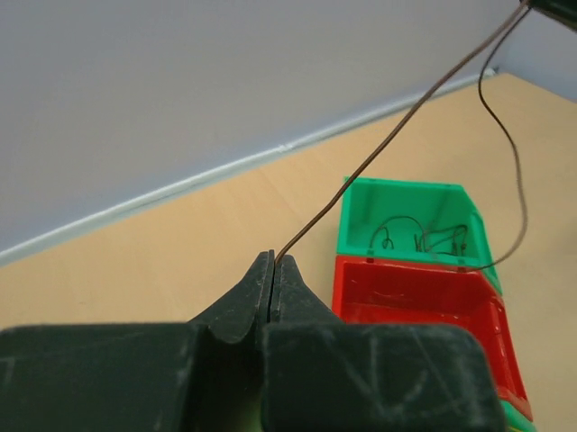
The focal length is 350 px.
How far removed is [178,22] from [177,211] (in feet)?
0.819

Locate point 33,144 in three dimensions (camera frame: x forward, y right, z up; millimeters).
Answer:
(429, -316, 94)

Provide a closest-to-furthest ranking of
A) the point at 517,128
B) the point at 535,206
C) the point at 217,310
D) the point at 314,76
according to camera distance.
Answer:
the point at 217,310, the point at 535,206, the point at 314,76, the point at 517,128

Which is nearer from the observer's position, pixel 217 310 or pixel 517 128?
pixel 217 310

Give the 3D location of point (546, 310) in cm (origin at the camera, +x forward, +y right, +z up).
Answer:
(39.2, 28.7, -10.0)

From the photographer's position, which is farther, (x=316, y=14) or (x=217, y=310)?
(x=316, y=14)

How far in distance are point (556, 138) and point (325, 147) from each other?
0.392m

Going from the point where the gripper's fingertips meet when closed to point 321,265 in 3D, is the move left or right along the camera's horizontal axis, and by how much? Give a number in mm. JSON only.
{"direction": "right", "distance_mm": 44}

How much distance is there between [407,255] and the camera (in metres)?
0.360

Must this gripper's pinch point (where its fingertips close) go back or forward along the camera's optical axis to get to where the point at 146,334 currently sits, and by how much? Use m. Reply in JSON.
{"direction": "back", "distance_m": 0.115}

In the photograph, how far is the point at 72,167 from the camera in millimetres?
470

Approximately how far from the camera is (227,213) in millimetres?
513

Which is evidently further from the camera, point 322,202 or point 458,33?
point 458,33

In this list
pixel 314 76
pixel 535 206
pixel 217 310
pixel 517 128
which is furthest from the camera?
pixel 517 128

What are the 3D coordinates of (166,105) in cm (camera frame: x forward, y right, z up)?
(47.9, -17.0, 15.7)

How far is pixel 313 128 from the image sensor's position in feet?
2.087

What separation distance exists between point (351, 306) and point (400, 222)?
142 mm

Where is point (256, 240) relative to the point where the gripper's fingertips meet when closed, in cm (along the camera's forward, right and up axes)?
(32.9, -4.1, -1.1)

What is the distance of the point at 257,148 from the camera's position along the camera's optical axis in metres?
0.603

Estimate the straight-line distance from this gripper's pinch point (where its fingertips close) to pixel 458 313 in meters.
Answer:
0.318

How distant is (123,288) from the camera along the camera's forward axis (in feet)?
1.435

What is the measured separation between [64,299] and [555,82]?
0.931m

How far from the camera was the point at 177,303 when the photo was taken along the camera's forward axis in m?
0.419

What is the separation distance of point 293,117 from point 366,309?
35.1cm

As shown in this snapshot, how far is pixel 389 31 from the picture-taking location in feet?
1.897

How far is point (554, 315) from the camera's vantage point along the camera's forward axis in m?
0.387

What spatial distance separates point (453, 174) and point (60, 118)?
21.58 inches
